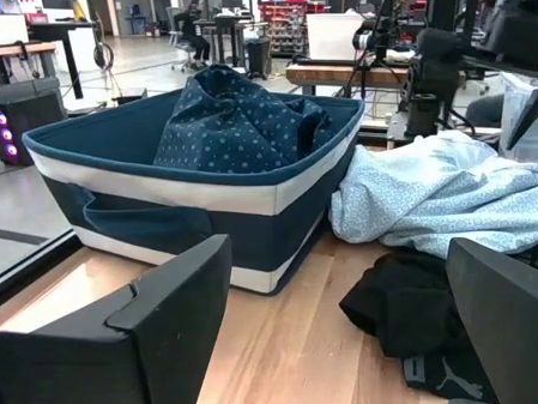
The approach depth from the fingertips to the dark-blue patterned shirt at 239,126 is about 28.4 centimetres.
The fingertips would come level with the navy bin at 159,203 after a forward move of 19.3 centimetres.
